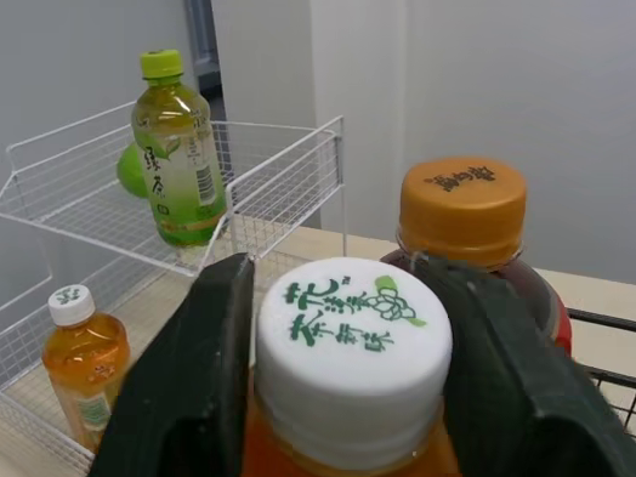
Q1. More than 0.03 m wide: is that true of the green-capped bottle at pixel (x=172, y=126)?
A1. yep

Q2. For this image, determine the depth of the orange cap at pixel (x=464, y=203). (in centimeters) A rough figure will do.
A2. 11

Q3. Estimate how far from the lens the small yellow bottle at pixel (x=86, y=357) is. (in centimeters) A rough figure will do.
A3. 35

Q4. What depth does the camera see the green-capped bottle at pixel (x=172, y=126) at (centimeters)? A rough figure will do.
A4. 36

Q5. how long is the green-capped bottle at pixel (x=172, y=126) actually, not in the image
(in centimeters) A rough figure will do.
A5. 15

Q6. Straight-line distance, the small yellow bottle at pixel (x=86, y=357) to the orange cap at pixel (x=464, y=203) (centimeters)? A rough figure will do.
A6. 32

